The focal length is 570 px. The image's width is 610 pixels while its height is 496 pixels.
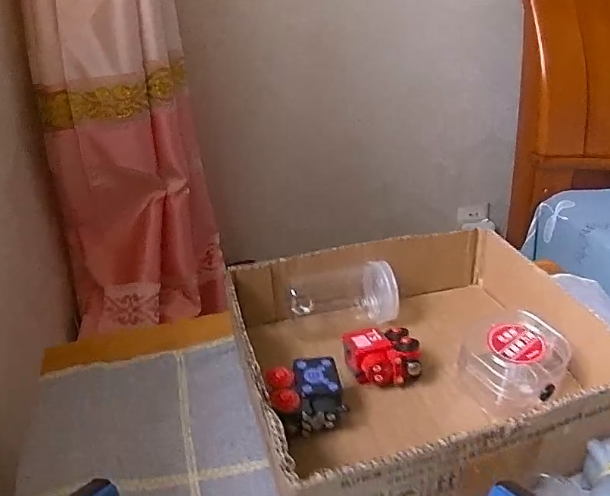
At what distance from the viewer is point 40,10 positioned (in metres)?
0.648

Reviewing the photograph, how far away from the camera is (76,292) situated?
35.02 inches

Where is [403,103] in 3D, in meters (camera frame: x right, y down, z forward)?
(0.208, -0.314, 1.172)

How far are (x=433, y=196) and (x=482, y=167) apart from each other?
0.139m

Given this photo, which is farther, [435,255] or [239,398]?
[435,255]

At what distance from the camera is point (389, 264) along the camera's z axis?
0.481 m

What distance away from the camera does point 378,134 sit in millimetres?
1193

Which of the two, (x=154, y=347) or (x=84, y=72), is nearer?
(x=154, y=347)

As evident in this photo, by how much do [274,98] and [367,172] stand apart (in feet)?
0.860

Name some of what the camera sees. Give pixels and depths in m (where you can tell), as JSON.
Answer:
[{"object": "dark blue cube toy", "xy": [310, 395], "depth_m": 0.362}, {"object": "clear jar", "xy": [345, 295]}, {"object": "cardboard box", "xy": [462, 479], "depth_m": 0.291}, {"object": "red toy car", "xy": [381, 357], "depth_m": 0.398}, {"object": "clear round container", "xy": [519, 359]}]

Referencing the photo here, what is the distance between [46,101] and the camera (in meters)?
0.712

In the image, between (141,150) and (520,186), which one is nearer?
(141,150)

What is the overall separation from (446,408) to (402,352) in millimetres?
52

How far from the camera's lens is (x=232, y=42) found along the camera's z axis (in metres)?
1.051

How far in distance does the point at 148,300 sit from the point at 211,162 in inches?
16.18

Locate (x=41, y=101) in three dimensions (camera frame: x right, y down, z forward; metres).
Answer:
(-0.368, -0.221, 0.723)

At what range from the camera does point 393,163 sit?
1229 mm

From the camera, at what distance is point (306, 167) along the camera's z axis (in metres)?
1.188
